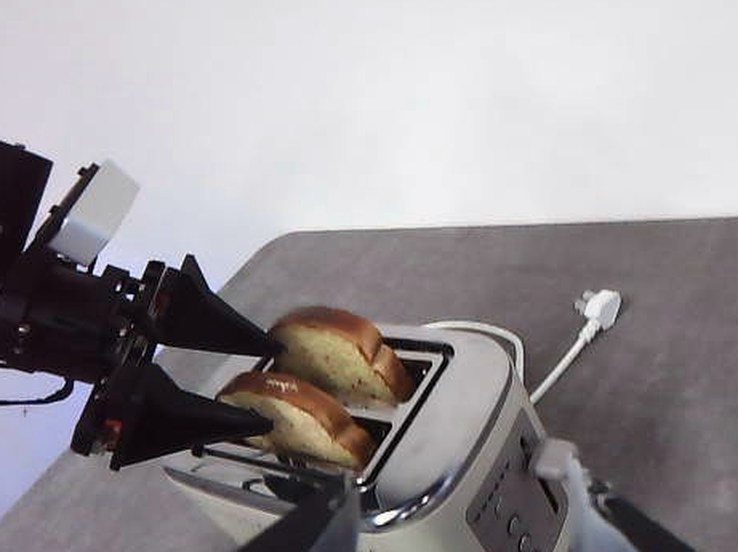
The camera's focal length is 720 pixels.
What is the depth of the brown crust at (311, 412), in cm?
46.6
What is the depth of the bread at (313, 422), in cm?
46.8
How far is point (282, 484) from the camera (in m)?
0.44
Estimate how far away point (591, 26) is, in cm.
69.5
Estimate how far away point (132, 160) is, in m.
1.21
